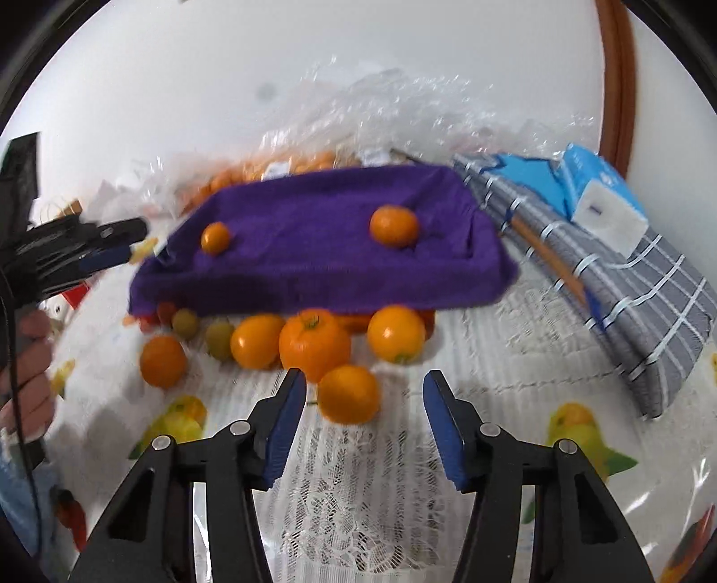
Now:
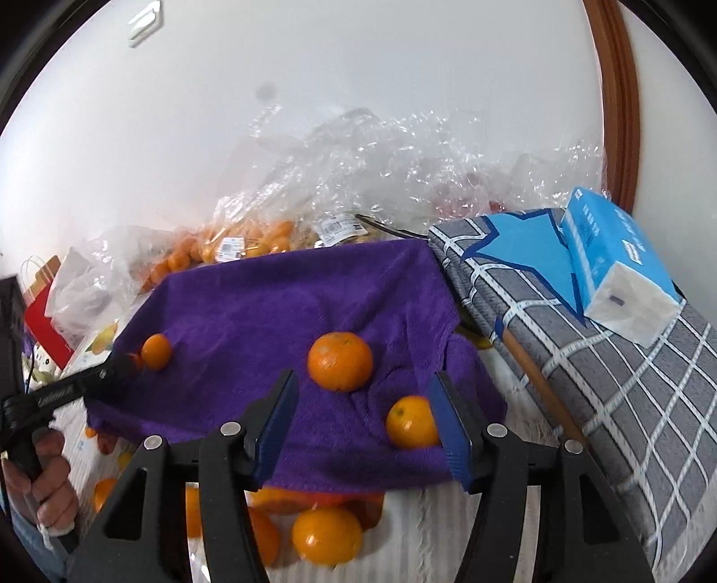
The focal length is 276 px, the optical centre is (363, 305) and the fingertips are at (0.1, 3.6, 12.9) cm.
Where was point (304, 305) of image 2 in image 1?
[352, 204]
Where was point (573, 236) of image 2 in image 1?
[565, 175]
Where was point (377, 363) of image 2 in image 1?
[419, 234]
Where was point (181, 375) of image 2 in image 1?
[241, 255]
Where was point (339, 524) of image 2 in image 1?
[409, 317]
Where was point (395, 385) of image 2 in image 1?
[434, 246]
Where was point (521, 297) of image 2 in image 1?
[524, 194]
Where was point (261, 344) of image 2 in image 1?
[318, 227]
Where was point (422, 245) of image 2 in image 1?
[448, 169]
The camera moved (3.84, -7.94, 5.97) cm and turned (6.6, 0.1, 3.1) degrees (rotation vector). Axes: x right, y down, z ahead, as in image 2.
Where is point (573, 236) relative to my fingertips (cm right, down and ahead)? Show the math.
Match in image 1: (565, 175)
Lens distortion: too large to triangulate
Depth ≈ 20.9 cm
Right of the camera ≈ 20.9 cm
Down from the camera ≈ -6.8 cm
Offset = (right, down, depth) - fingertips = (20.9, -6.8, 20.9) - (0.1, 3.6, 12.9) = (20.8, -10.4, 8.0) cm
Would closing now pinch that exact spot? no
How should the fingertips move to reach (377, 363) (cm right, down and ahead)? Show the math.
Match in image 1: (419, 234)
Lens distortion: small
Corrected for the turn = (419, 234) rotated by (-6.6, -0.1, -3.1) degrees = (414, 264)
Disparity in y = 264 - 363 = -99 px
Pixels from centre = 264 - 305 = -41 px
Depth = (focal length × move down - pixels from centre × move ahead) / disparity = (276 × (-7.94) - (-41) × 5.97) / (-99) = (-2191.44 - (-244.77)) / (-99) = -1946.67 / (-99) = 19.7 cm
Right of the camera = (x - centre x) × depth / focal length = (377 - 363) × 19.7 / 276 = 1.0 cm
Down from the camera = (y - centre y) × depth / focal length = (363 - 305) × 19.7 / 276 = 4.1 cm
Offset = (right, down, depth) - fingertips = (1.0, 4.1, 19.7) - (0.1, 3.6, 12.9) = (0.9, 0.5, 6.8) cm
Would closing now pinch that exact spot? no
